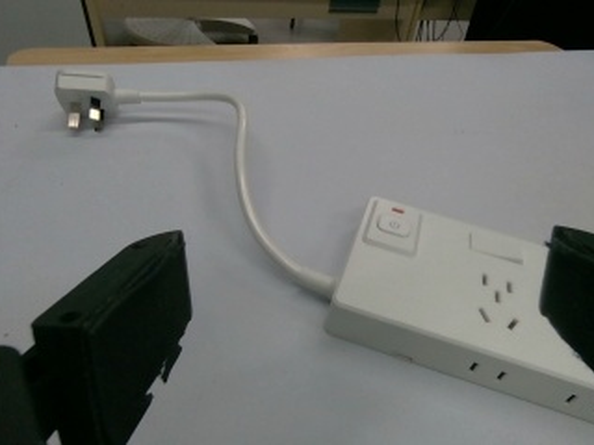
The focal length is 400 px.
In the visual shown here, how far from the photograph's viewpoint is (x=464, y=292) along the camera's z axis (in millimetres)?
194

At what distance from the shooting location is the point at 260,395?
17.4cm

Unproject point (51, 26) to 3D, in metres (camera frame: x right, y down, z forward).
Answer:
(-0.708, -0.566, 1.205)

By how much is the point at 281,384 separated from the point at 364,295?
0.179 ft

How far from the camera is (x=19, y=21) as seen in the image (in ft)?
3.855

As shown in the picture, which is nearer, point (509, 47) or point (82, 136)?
point (82, 136)

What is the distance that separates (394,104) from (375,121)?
45 millimetres

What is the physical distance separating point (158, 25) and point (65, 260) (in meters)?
1.860

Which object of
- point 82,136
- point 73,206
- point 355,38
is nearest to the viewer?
point 73,206

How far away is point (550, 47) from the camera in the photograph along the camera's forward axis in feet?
2.138

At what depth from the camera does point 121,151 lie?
29.3 cm

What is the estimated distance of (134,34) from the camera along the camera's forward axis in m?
1.742

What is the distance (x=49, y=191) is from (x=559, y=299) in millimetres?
273

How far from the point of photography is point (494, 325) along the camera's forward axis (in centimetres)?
18.2

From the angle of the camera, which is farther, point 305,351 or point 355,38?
point 355,38

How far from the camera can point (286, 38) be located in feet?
7.019

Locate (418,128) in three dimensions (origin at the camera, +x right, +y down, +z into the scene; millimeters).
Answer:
(111, -85, 361)

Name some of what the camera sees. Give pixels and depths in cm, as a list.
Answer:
- strip (450, 297): 19.1 cm
- plug (82, 99): 29.4 cm
